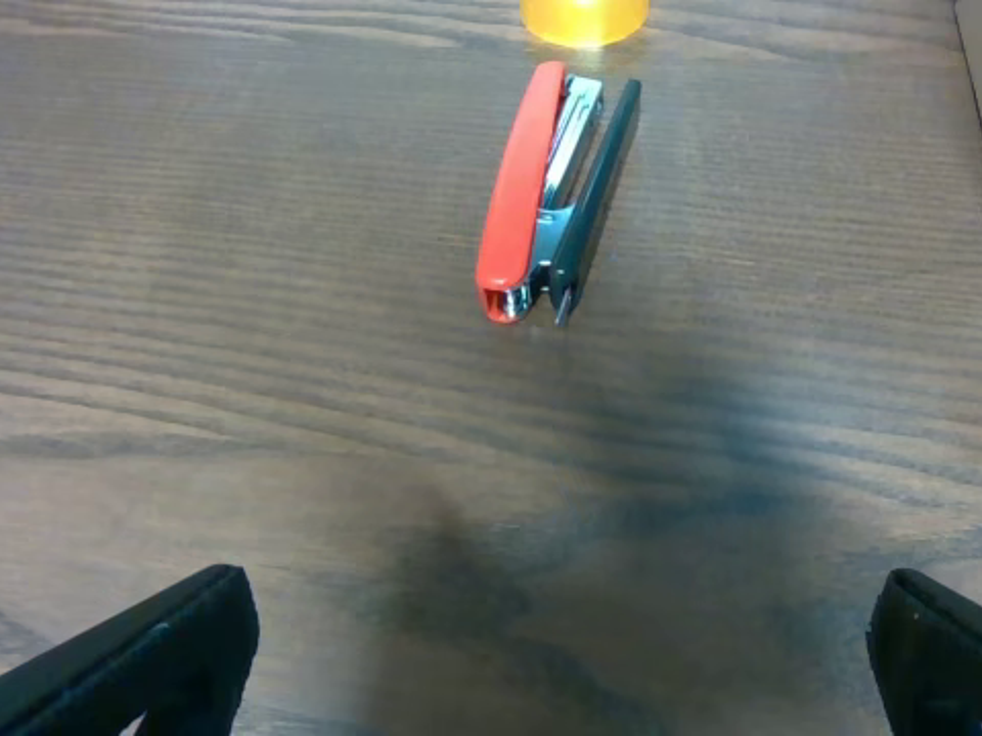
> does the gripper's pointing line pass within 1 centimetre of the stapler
No.
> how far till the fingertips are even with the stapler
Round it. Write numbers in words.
Thirteen centimetres.
